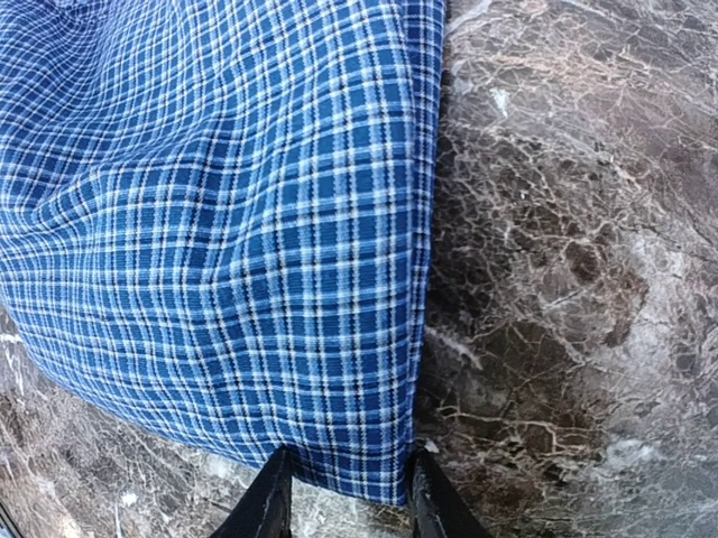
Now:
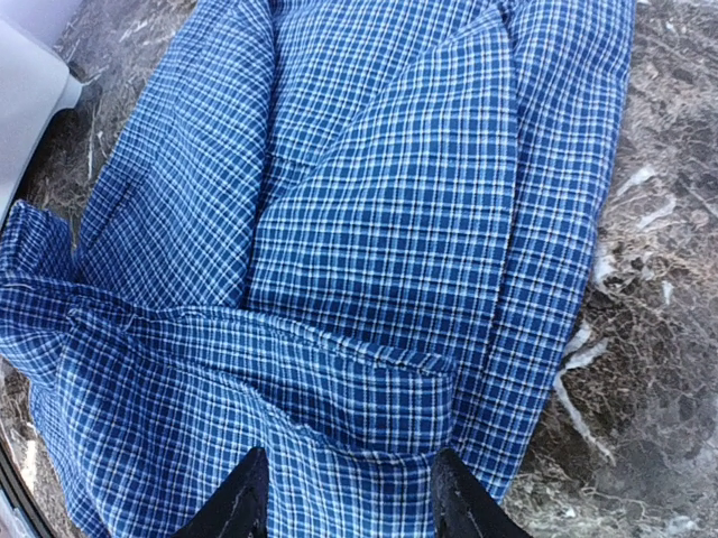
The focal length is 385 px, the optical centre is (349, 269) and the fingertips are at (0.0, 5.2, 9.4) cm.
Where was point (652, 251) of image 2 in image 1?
[465, 58]
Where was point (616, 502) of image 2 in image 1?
[501, 427]
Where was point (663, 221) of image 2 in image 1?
[476, 22]
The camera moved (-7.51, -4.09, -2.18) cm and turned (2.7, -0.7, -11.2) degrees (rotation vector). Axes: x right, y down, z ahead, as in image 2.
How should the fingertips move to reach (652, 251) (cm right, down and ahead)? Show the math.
Match in image 1: (465, 58)
Lens distortion: too large to triangulate
Depth by eye: about 12.0 cm
Right of the camera: about 12.1 cm
Down from the camera: about -0.7 cm
From the fingertips = (right, down, depth) - fingertips = (12.1, -0.7, 12.0) - (0.0, 5.2, 9.4) = (12.1, -5.9, 2.6) cm
Is that point where the fingertips would close? no
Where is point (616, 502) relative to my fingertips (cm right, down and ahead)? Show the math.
Match in image 1: (501, 427)
Lens distortion: too large to triangulate
Depth by eye: about 10.7 cm
Right of the camera: about 10.6 cm
Down from the camera: about 9.2 cm
From the fingertips = (right, down, depth) - fingertips = (10.6, 9.2, 10.7) - (0.0, 5.2, 9.4) = (10.6, 4.0, 1.3) cm
Is that point where the fingertips would close? no
